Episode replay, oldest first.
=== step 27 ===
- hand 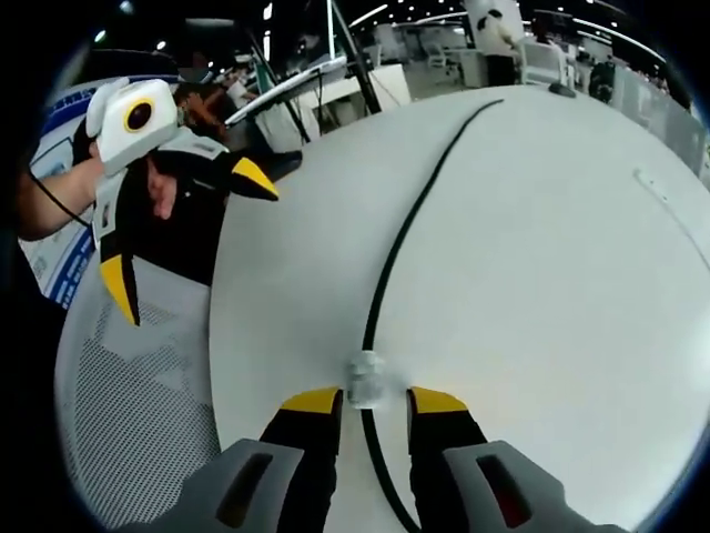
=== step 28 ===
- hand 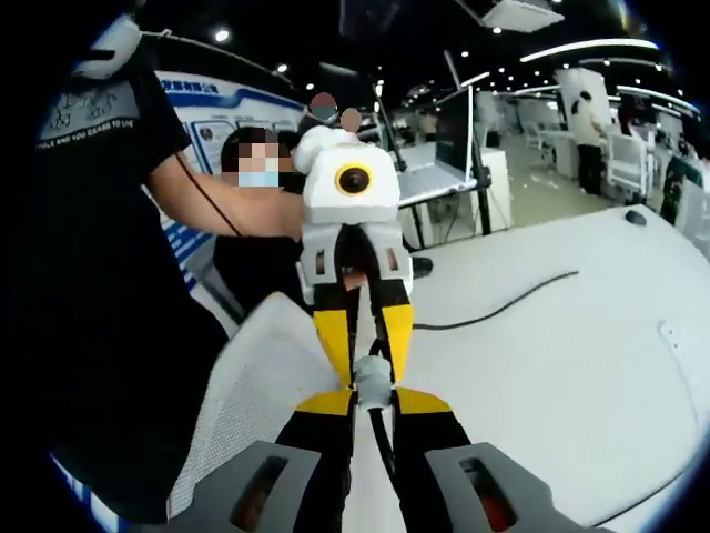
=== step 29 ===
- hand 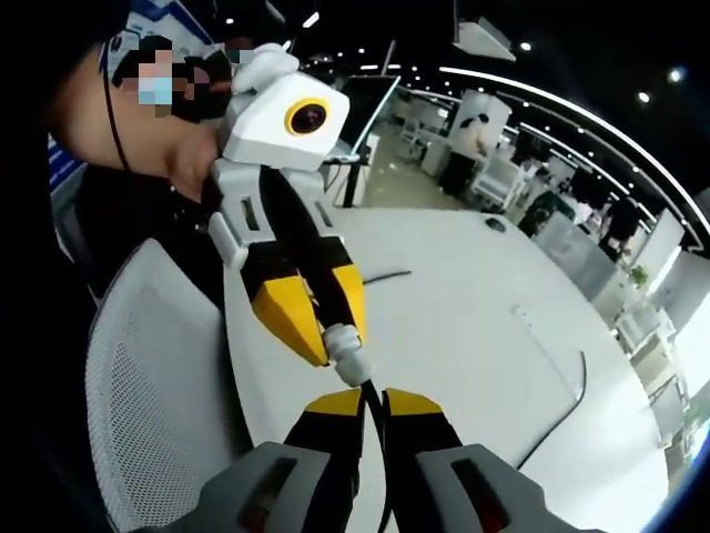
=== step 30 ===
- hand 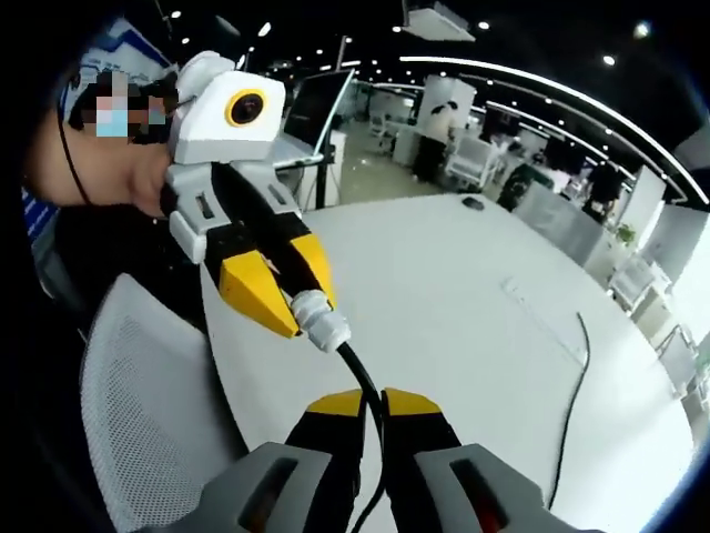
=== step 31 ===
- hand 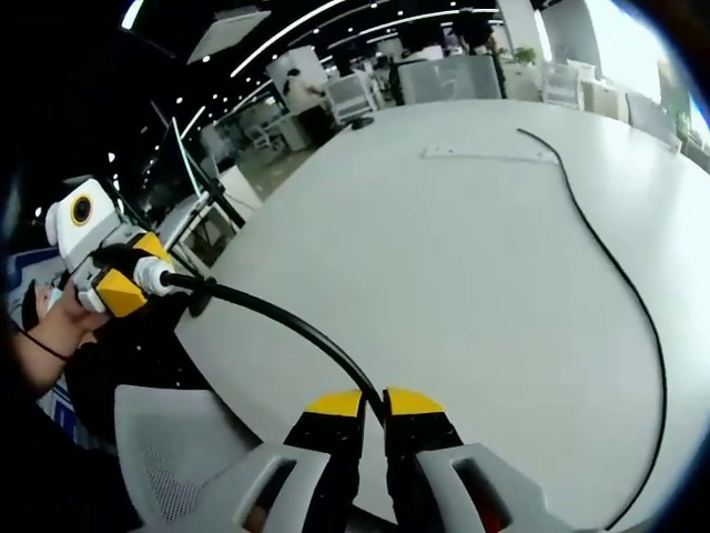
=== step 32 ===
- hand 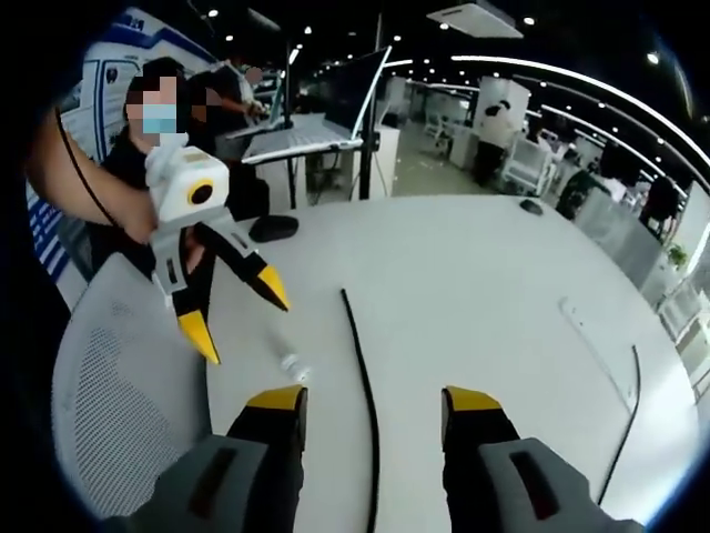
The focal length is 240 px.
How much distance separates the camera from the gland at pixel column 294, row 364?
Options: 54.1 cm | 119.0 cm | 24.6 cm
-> 24.6 cm
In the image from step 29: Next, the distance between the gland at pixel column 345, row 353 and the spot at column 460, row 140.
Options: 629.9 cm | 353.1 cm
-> 353.1 cm
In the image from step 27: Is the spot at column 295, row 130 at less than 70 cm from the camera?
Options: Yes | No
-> No
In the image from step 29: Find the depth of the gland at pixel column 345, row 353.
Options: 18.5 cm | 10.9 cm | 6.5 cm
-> 10.9 cm
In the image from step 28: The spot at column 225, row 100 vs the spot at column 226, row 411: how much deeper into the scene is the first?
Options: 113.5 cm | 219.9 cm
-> 113.5 cm
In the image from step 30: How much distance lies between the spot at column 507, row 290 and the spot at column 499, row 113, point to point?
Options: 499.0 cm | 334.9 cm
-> 334.9 cm
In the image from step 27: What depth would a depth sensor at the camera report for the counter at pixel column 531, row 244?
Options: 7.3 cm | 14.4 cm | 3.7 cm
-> 14.4 cm
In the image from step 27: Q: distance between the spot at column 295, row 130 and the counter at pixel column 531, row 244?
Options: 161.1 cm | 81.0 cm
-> 161.1 cm
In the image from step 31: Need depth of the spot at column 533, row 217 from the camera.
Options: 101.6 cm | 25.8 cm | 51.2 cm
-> 25.8 cm
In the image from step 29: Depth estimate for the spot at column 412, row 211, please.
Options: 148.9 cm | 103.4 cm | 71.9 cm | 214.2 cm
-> 71.9 cm
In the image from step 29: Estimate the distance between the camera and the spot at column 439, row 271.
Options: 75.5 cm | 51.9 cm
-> 51.9 cm
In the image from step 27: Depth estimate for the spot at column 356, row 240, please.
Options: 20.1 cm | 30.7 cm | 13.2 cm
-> 20.1 cm
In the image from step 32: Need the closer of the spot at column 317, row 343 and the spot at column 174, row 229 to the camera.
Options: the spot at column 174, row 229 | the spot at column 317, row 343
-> the spot at column 174, row 229
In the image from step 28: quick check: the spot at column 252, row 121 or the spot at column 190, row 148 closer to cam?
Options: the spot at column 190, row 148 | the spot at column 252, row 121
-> the spot at column 190, row 148
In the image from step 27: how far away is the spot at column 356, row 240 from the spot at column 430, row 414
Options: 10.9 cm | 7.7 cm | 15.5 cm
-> 15.5 cm
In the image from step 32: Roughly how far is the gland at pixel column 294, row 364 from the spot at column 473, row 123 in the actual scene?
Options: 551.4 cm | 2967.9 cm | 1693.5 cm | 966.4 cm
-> 551.4 cm
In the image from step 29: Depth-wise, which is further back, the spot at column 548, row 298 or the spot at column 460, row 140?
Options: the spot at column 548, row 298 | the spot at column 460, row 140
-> the spot at column 460, row 140
